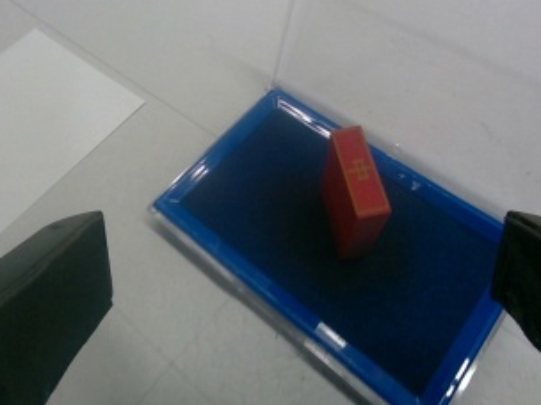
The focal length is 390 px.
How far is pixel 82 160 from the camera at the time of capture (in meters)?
0.197

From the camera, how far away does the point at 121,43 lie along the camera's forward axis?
0.768 ft

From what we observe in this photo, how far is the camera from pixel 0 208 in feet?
0.616

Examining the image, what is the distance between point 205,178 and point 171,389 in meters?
0.086

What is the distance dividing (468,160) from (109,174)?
6.91 inches

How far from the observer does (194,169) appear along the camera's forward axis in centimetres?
17.1

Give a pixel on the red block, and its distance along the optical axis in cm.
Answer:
(355, 194), 11.6 cm

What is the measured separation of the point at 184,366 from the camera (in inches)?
5.98

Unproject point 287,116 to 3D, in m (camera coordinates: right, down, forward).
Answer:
(0.008, -0.041, 0.183)

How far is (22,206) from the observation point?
0.615 ft

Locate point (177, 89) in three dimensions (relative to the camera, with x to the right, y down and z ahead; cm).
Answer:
(-5.2, -6.3, 21.5)

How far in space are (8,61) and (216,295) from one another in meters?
0.200

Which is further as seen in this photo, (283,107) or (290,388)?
(283,107)

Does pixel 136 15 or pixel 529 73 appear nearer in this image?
pixel 529 73

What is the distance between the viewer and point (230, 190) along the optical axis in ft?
0.547

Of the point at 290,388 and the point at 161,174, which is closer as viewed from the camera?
the point at 290,388

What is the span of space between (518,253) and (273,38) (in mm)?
189

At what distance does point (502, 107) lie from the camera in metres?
0.197
